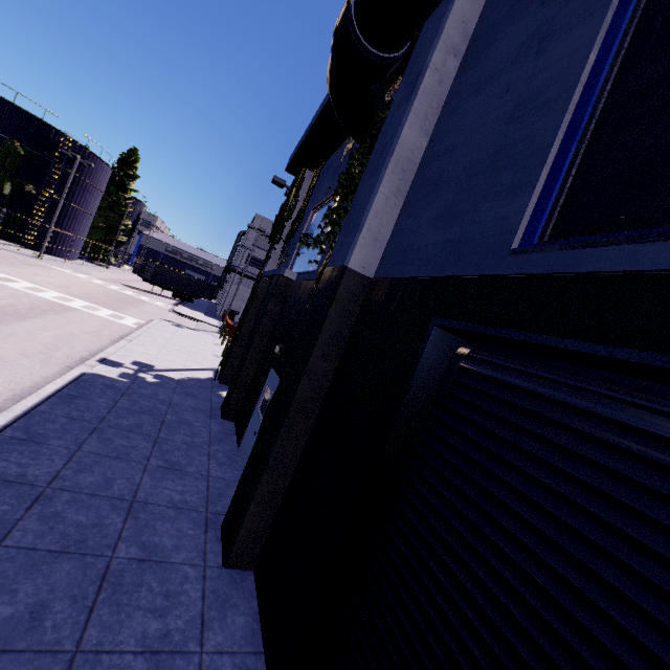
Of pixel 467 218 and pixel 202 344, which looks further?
pixel 202 344

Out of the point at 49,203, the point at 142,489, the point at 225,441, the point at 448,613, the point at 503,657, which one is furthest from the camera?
the point at 49,203

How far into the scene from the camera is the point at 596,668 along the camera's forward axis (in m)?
1.69

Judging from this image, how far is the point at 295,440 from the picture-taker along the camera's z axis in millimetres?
5168

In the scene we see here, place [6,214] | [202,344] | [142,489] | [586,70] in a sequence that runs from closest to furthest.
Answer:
[586,70] < [142,489] < [202,344] < [6,214]

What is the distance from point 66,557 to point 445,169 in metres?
6.98

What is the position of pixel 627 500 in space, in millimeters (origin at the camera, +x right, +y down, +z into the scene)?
(1582, 897, 1812)

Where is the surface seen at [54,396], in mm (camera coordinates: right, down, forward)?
(-6701, 1465, 8016)

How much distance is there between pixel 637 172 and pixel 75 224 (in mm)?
49353

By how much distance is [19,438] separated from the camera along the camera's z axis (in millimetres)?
6098

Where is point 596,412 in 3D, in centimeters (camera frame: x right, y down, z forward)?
(163, 49, 210)

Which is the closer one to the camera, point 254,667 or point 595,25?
point 595,25

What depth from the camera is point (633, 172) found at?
228cm

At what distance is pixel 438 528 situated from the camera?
2.82 m

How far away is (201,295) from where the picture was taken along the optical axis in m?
48.2

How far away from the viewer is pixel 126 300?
27.9 meters

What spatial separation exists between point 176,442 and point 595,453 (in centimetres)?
842

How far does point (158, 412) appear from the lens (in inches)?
368

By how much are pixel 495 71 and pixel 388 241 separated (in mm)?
2366

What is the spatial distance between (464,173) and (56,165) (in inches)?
1752

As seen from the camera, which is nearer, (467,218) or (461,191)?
(467,218)

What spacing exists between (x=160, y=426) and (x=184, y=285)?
40469 mm

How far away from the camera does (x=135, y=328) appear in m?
19.2
